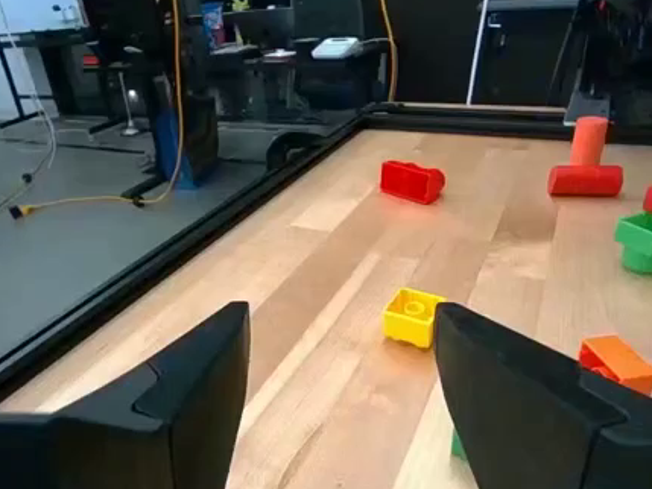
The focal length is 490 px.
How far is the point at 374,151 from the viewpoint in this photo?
0.683 metres

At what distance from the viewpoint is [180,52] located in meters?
2.478

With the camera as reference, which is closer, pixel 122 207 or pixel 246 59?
pixel 246 59

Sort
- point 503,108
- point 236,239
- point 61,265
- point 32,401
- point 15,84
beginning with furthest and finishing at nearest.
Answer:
point 15,84
point 61,265
point 503,108
point 236,239
point 32,401

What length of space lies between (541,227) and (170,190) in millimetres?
2977

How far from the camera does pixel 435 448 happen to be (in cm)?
26.1

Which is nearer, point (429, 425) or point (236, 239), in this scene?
point (429, 425)

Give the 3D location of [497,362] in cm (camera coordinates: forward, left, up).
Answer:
(7.9, -2.7, -1.8)

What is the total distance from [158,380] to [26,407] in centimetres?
29.3

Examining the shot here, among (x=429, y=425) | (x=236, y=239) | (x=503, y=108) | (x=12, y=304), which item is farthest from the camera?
(x=12, y=304)

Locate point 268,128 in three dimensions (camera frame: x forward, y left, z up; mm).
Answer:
(4089, 491, 973)

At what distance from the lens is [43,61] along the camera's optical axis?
4.778 m

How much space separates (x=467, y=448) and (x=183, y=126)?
3084 mm

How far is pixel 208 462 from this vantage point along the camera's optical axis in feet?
0.247

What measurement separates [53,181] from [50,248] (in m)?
1.175

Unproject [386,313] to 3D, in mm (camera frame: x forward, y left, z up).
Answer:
(331, -39, -46)

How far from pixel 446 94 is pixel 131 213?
1.891 m

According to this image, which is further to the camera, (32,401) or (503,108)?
(503,108)

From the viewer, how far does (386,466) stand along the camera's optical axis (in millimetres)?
253

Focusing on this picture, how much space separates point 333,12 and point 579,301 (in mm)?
2455

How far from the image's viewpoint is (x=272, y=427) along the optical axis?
277 millimetres

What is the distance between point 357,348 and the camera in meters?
0.332

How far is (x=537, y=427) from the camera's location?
0.070 metres
